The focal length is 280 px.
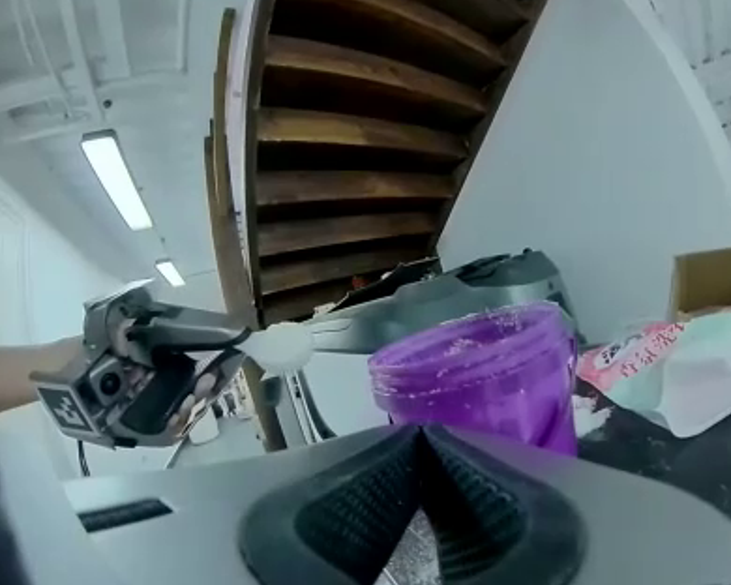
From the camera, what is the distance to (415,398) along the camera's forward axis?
16.7cm

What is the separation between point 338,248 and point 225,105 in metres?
0.98

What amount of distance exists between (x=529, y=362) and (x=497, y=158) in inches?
63.33

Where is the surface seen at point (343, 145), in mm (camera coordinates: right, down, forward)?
(-114, -648, 1185)

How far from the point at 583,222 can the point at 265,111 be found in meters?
1.49

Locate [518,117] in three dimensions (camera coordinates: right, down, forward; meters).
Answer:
(0.773, -0.949, 1.204)

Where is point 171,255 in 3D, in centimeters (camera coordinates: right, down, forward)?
(-237.5, -42.4, 324.3)

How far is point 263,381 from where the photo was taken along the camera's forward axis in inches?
33.21

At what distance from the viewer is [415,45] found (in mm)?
992

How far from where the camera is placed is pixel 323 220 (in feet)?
5.16

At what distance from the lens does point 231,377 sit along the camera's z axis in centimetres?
24.2

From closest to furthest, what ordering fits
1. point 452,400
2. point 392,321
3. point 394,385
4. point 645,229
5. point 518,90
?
point 452,400 → point 394,385 → point 392,321 → point 645,229 → point 518,90

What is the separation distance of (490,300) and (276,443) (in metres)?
1.34

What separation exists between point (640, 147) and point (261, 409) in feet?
7.38

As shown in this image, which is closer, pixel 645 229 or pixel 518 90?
pixel 645 229

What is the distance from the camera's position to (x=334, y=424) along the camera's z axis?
1.991 feet

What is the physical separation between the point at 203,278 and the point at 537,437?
14.862 ft

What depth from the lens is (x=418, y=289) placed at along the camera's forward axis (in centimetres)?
61.1

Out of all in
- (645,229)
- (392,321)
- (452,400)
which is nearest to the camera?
(452,400)

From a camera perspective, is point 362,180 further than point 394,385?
Yes

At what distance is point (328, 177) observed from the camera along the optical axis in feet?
4.46

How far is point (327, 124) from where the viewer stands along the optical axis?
1.13m

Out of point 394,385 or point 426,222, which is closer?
point 394,385
